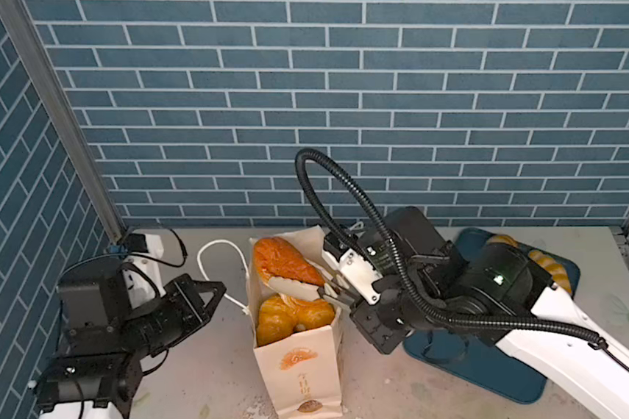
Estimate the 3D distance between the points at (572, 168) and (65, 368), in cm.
103.4
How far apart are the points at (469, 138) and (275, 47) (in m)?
0.417
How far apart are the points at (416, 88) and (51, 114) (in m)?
0.691
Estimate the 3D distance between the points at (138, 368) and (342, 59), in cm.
65.6
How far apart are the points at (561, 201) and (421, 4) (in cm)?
56.6
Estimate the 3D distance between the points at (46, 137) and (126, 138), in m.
0.144
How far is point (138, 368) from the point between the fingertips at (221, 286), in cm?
20.2
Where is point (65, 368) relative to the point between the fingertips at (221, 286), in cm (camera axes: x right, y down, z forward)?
-9.4, 7.7, -23.0
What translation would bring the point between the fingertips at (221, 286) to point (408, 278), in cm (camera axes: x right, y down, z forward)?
23.7, -1.0, -26.3
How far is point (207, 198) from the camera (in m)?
1.235
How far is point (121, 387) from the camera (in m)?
0.536
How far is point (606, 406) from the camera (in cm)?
45.9
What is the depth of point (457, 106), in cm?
104.8
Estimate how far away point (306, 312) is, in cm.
89.6
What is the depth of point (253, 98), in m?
1.029
